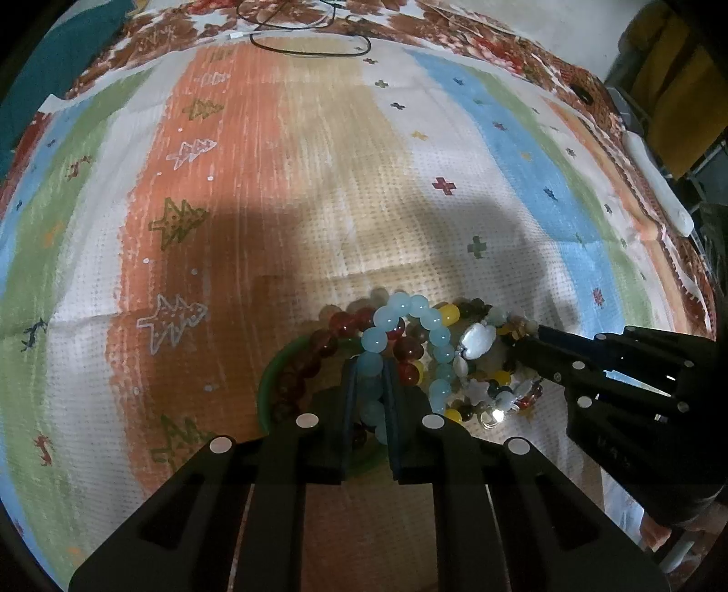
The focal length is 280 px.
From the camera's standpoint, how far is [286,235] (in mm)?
152

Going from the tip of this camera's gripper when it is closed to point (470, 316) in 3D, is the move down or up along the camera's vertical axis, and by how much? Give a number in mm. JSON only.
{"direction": "up", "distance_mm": 26}

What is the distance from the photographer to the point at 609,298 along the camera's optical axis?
0.203 metres

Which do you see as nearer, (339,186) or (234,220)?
(234,220)

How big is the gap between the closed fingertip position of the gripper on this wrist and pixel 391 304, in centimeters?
3.5

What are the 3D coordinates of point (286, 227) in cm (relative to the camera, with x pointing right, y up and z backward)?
(-4.8, 4.3, -15.4)

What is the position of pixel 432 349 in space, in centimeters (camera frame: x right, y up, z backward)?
(3.4, -2.6, -14.6)

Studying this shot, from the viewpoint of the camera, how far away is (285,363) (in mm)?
121

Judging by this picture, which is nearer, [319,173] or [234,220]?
[234,220]

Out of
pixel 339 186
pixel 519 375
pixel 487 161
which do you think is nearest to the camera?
pixel 519 375

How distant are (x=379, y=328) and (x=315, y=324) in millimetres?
33

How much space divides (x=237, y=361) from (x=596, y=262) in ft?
1.046

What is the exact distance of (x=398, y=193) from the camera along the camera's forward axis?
7.09 inches

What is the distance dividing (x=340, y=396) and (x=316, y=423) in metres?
0.018

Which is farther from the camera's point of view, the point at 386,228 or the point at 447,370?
the point at 386,228

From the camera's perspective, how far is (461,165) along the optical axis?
0.686 feet

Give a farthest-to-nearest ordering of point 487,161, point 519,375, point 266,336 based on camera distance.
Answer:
point 487,161
point 519,375
point 266,336

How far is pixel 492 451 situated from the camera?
6.4cm

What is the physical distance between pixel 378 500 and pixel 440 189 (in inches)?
7.97

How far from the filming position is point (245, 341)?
4.92 inches

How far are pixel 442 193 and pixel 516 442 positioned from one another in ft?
0.568

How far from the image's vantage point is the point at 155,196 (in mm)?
137

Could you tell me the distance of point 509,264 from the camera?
178 mm

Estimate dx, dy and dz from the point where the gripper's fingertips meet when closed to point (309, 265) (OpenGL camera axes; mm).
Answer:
(-32, 54, -18)

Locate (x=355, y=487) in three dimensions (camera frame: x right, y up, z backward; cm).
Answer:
(-0.6, -8.9, -11.2)

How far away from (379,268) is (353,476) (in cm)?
11.0

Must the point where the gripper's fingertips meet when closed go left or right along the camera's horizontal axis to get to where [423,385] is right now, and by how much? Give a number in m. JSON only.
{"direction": "right", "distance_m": 0.029}
